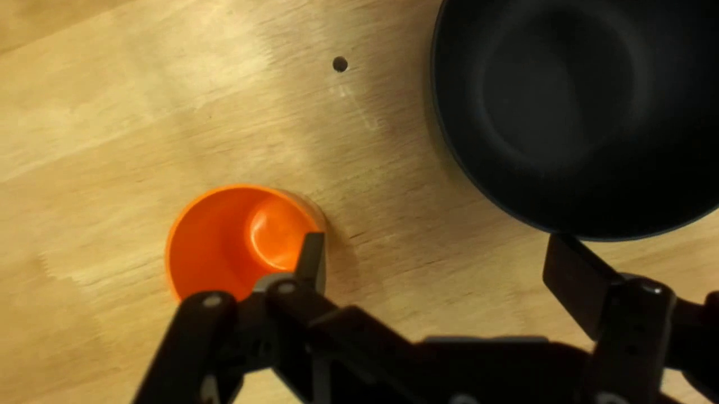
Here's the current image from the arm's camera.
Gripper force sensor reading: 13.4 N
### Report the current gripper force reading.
13.4 N

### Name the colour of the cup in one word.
Orange

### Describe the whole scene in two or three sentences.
An orange cup and a round black bowl sit on a light wooden surface, seen from above. The black fingers of a gripper reach in from the bottom of the view, with one overlapping the edge of the cup. A small dark round spot is visible on the wood between the cup and the bowl.

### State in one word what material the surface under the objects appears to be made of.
Wood

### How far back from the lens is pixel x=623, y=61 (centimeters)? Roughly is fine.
25cm

